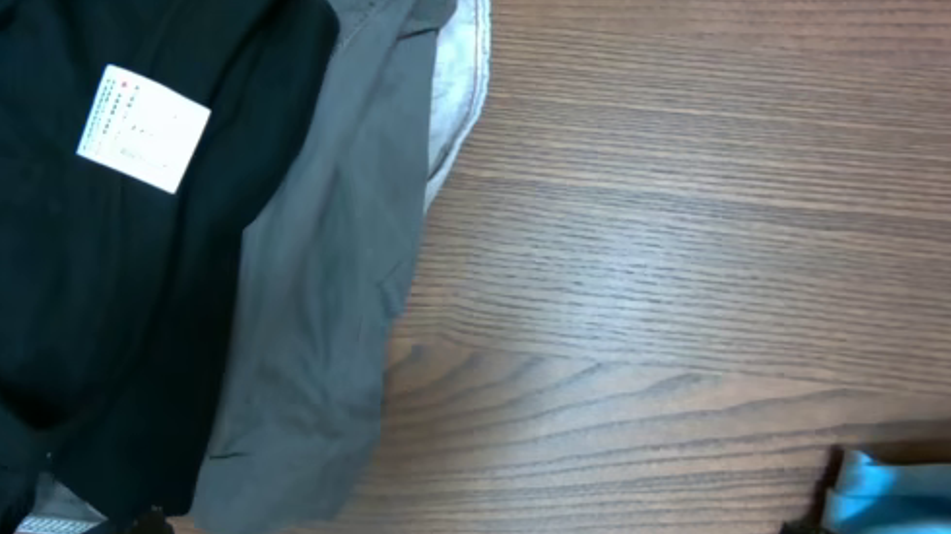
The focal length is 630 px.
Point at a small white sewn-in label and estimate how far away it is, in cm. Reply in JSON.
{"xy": [148, 123], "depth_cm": 17.4}
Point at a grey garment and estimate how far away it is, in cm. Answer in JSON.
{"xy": [332, 237], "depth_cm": 24.0}
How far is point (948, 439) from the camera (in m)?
0.332
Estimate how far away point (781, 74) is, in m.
0.325
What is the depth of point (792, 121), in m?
0.326
